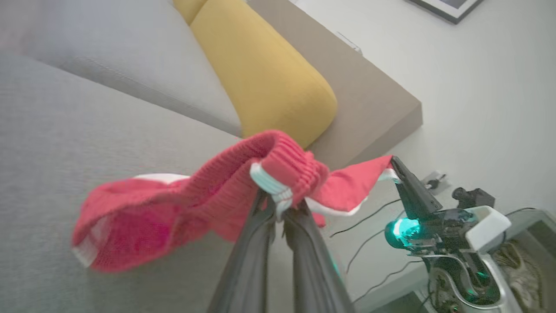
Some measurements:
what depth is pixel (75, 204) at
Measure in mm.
212

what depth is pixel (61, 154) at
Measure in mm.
236

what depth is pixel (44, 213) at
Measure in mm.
187

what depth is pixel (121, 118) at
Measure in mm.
355

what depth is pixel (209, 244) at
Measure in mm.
304

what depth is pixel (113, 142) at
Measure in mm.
305

